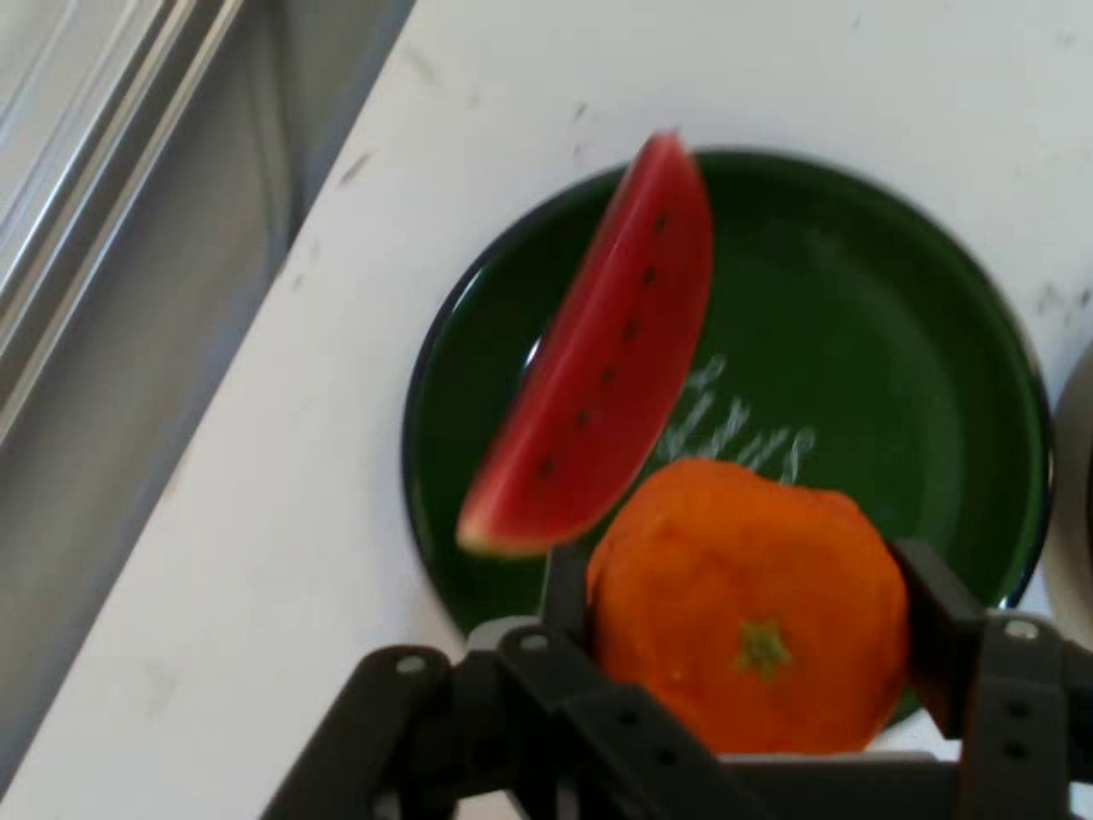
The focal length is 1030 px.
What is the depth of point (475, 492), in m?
0.334
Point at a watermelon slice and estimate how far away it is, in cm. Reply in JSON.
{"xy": [602, 388], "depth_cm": 34.5}
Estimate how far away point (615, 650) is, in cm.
15.6
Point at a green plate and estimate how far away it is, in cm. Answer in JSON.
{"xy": [863, 368], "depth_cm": 38.0}
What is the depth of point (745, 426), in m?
0.387
